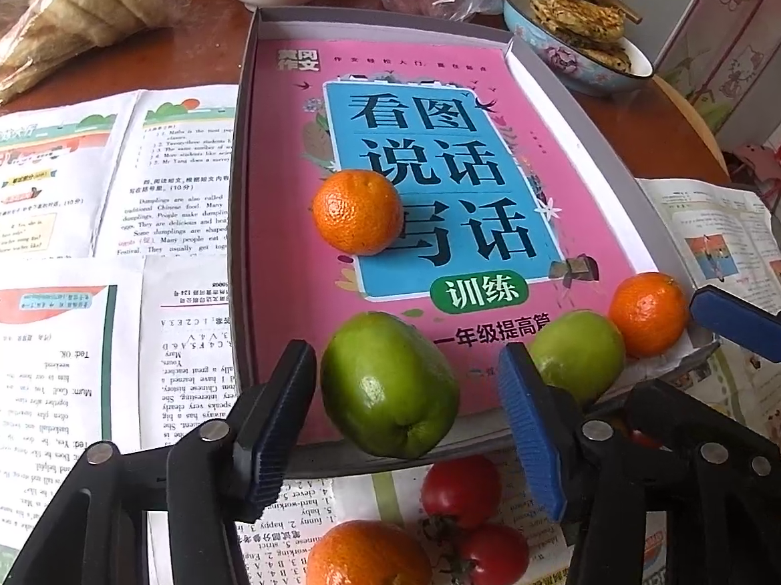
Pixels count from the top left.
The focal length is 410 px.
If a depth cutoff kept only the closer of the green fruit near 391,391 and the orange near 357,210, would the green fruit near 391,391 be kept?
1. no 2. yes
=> 2.
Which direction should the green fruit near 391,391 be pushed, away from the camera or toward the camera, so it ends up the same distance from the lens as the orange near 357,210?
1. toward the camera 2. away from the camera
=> 2.
